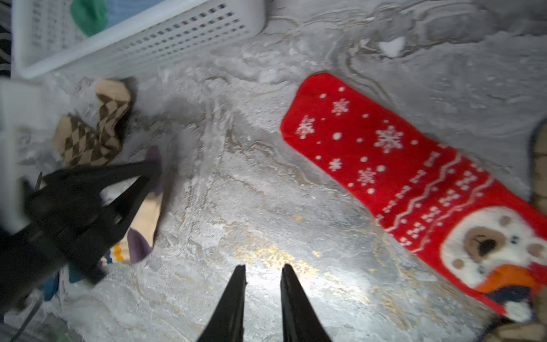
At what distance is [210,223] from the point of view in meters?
0.253

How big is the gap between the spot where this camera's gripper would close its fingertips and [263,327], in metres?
0.176

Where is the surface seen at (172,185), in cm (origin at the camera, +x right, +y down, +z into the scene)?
(-13.6, 2.4, 27.7)

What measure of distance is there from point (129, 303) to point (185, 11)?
1.236 feet

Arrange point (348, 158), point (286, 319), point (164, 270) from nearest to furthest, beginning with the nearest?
point (286, 319) < point (348, 158) < point (164, 270)

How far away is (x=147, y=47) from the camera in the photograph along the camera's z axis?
222mm

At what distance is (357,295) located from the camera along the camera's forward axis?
191 mm

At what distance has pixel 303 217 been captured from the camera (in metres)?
0.213

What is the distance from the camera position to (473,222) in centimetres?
15.7

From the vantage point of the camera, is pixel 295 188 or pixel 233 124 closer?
pixel 295 188

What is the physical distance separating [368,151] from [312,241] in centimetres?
10.4

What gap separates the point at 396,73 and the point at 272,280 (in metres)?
0.244

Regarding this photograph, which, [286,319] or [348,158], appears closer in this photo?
[286,319]

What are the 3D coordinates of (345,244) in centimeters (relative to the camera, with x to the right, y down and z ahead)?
(8.1, 7.3, 19.7)

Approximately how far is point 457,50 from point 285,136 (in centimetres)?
17.1

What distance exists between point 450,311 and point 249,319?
19.8cm

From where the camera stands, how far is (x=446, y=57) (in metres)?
0.176

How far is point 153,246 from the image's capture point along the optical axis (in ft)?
0.937

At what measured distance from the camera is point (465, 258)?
154mm

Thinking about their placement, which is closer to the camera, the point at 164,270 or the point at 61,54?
the point at 61,54

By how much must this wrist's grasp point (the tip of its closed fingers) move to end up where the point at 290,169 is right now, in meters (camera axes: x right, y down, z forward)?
(0.027, -0.050, 0.126)

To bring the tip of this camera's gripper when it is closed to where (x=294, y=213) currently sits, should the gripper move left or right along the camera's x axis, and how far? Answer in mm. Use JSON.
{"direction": "right", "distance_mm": 31}

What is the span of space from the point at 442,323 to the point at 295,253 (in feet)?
0.446

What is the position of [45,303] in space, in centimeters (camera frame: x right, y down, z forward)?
(-44.0, 25.1, 38.0)

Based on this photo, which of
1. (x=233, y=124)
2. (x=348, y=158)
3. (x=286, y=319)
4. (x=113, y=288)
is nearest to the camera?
(x=286, y=319)

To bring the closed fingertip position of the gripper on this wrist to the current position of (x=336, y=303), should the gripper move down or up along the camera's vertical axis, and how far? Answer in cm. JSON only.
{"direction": "down", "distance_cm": 7.9}

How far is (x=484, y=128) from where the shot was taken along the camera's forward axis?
165 millimetres
